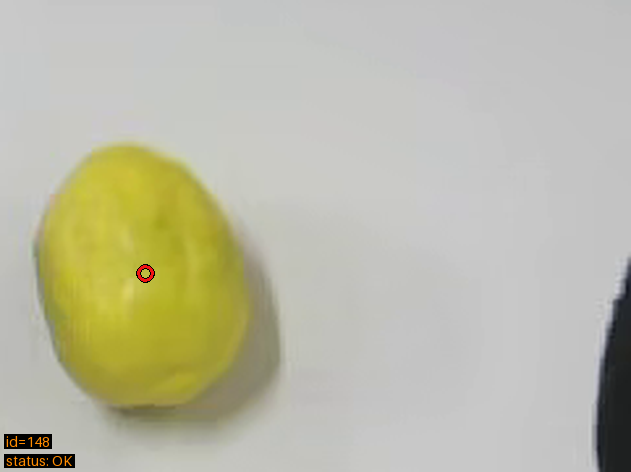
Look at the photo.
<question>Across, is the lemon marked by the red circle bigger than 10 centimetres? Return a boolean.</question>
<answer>False</answer>
